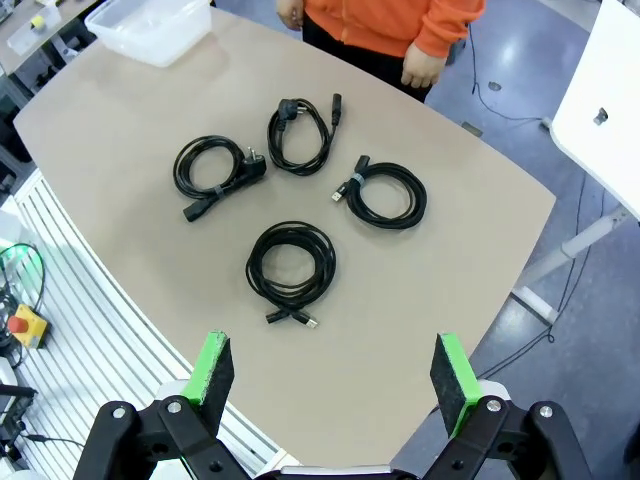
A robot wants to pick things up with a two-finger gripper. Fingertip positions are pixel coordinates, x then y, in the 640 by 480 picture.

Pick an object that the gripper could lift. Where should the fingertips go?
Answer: [[344, 177], [368, 189]]

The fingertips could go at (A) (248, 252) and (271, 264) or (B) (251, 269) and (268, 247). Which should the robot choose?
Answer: A

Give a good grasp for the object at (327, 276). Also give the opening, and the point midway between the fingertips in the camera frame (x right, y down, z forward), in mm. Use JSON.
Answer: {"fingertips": [[241, 265], [277, 276]], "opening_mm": 58, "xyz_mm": [-90, 33, 521]}

